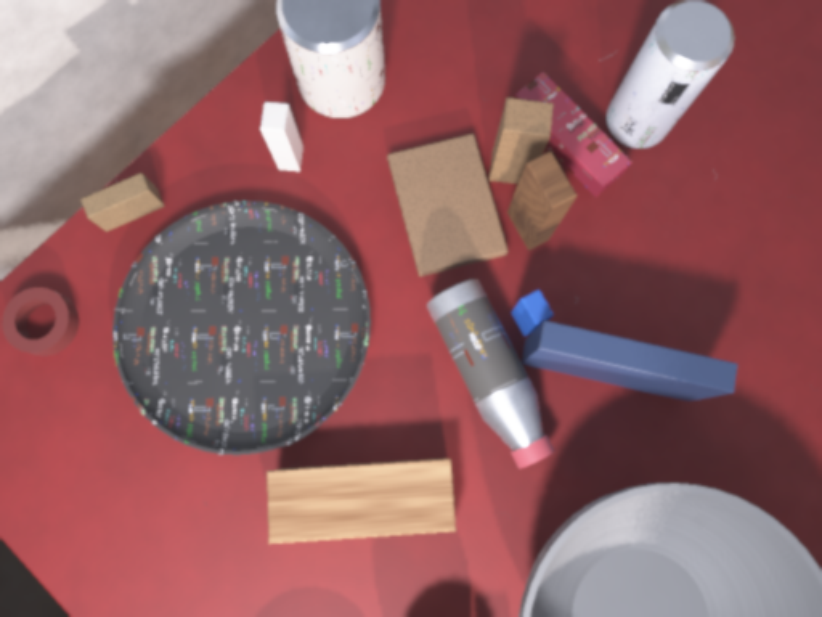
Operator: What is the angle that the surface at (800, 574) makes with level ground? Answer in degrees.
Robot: 84 deg
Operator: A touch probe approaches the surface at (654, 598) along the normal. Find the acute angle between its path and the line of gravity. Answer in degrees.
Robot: 0 deg
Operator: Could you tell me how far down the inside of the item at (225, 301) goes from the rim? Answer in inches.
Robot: 0.5 in
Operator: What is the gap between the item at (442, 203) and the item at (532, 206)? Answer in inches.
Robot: 0.4 in
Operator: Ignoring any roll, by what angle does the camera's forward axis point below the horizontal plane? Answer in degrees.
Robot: 79 deg
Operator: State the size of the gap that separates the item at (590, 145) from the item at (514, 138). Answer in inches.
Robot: 0.6 in
